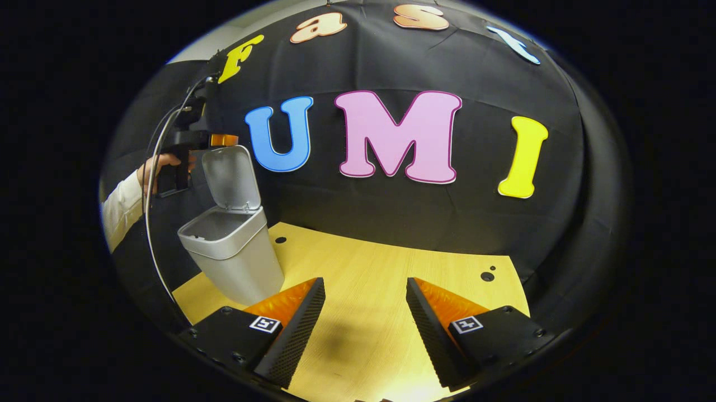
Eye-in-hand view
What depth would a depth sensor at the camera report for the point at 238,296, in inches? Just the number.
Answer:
13.4
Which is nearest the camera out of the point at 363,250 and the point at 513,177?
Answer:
point at 513,177
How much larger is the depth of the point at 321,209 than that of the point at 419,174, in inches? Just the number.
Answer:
8.2
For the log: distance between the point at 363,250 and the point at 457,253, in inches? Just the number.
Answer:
15.0
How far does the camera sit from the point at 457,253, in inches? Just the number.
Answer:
24.4
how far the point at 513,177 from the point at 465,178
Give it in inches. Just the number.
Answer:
6.7
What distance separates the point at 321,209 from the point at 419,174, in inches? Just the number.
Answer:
15.9
